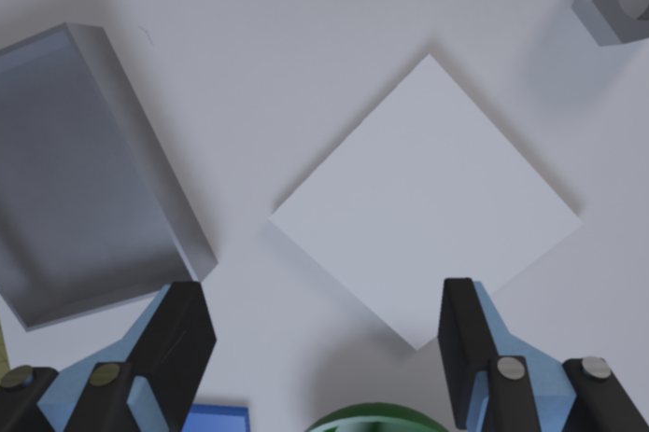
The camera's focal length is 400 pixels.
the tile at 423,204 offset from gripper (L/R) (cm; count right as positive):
3.5
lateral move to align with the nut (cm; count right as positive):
9.7
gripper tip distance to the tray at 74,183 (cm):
15.1
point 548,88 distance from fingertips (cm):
12.4
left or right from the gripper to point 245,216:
left
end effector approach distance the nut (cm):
7.3
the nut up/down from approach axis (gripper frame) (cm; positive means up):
5.5
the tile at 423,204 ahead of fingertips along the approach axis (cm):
7.5
